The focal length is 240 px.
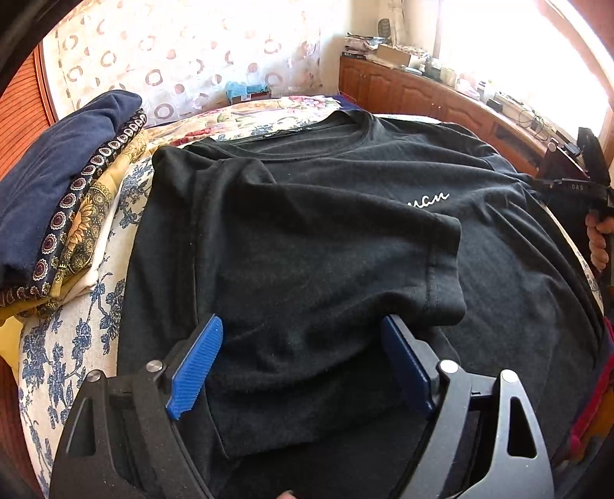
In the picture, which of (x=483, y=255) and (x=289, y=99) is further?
(x=289, y=99)

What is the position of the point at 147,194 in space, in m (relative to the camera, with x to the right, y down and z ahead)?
(-0.152, -0.064, 0.195)

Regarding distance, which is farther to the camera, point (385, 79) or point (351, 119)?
point (385, 79)

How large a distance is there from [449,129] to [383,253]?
28.0 cm

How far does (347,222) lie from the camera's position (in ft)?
0.51

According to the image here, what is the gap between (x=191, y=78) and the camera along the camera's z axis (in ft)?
4.12

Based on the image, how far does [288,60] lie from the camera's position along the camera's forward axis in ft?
4.67

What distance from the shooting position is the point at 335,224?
0.15m

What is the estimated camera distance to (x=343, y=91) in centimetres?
173.6

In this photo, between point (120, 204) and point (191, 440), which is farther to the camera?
point (120, 204)

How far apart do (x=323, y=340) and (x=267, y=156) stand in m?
0.18

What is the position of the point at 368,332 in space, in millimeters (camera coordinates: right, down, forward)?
(33, 36, 109)

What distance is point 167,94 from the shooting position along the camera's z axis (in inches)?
49.39

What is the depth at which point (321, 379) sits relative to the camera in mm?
99

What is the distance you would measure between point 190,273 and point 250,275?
0.04 meters

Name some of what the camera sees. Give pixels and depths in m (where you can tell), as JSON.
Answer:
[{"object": "bed", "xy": [65, 345]}, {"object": "black T-shirt", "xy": [307, 237], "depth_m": 0.150}]

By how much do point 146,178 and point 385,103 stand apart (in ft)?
5.90

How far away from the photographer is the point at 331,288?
0.12 metres
